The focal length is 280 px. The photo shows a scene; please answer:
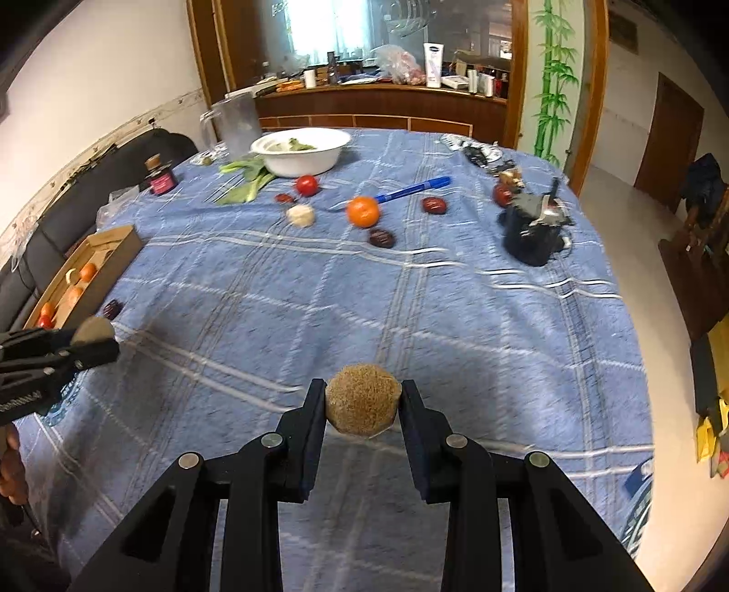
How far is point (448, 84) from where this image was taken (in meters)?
0.627

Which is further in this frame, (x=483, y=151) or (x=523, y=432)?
(x=483, y=151)

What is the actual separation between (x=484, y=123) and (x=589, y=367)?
32.54 inches

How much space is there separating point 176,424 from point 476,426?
0.681 ft

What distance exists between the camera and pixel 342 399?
106mm

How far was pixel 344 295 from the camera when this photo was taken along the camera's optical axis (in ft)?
0.749

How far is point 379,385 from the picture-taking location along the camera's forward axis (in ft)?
0.354

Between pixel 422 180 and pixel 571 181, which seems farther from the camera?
pixel 571 181

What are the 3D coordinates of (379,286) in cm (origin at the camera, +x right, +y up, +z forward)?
(1.6, 2.3, 23.2)

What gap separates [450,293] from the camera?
0.219 metres

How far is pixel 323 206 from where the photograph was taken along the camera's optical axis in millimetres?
312

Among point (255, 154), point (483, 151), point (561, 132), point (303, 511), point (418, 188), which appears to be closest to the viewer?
point (303, 511)

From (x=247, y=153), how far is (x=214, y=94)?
1.224 meters

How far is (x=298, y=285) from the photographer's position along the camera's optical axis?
240mm

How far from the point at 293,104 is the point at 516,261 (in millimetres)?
1066

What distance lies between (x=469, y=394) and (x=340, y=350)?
3.68 inches

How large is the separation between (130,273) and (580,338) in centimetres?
51.0

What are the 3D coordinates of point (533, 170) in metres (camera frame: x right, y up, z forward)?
(0.301, 0.250, 0.370)

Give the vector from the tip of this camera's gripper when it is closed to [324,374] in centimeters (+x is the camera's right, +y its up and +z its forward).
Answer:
(-2.5, -0.4, 5.6)

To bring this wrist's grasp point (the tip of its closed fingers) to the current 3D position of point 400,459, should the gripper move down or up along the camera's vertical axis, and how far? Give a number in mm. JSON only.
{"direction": "down", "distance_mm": 48}

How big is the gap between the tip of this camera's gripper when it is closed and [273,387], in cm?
8.0

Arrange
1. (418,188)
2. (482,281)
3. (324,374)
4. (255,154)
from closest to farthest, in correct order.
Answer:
1. (324,374)
2. (482,281)
3. (418,188)
4. (255,154)

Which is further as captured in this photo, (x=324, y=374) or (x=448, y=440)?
(x=324, y=374)

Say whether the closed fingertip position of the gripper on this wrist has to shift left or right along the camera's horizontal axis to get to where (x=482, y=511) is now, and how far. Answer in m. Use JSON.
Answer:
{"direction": "right", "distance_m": 0.028}

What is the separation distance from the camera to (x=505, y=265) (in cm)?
23.1

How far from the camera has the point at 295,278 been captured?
246 mm

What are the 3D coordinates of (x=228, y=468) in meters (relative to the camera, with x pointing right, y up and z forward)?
(-0.039, -0.046, 0.068)
